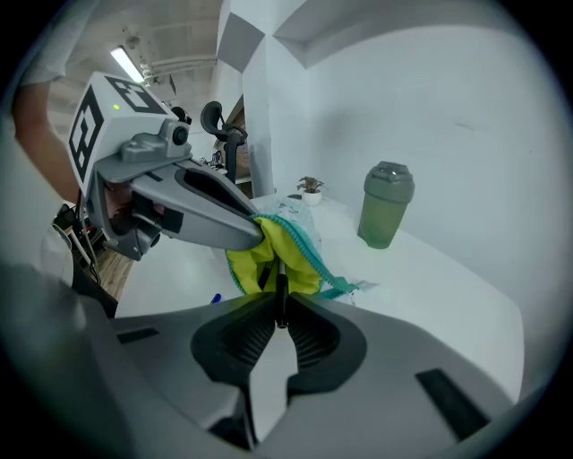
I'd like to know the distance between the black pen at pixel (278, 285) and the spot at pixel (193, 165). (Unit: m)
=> Approximately 0.142 metres
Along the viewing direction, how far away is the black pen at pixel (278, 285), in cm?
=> Approximately 11.4 centimetres
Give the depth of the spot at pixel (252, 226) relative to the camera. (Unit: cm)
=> Approximately 10.3 centimetres
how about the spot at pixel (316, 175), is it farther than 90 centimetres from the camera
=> No
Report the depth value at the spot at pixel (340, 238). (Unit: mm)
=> Approximately 276 millimetres
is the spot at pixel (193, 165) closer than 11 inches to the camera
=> Yes
